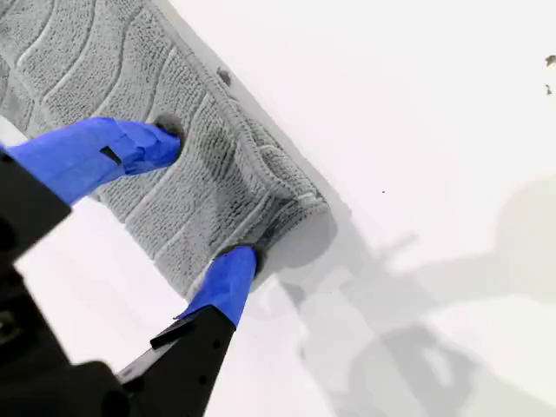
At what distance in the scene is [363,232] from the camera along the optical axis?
164 mm

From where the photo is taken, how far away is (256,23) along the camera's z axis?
0.16 meters

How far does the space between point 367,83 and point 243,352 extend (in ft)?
0.46

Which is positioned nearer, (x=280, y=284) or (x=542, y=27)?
(x=542, y=27)

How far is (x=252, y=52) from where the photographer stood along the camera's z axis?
0.17 m

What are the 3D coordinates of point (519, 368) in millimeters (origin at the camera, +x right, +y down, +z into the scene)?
(91, 62, 151)

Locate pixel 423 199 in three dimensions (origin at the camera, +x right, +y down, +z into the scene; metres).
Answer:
(0.055, -0.003, 0.152)

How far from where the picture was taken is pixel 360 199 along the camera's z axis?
0.16 m

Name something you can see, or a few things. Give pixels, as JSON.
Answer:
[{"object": "towel", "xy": [114, 78]}]

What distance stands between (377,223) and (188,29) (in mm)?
118

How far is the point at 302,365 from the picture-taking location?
0.19 metres

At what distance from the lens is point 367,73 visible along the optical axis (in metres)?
0.15

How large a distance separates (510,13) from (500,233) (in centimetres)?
7.4

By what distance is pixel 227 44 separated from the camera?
6.67 inches

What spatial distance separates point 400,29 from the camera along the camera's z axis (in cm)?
14.0

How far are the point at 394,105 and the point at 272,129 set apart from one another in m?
0.05
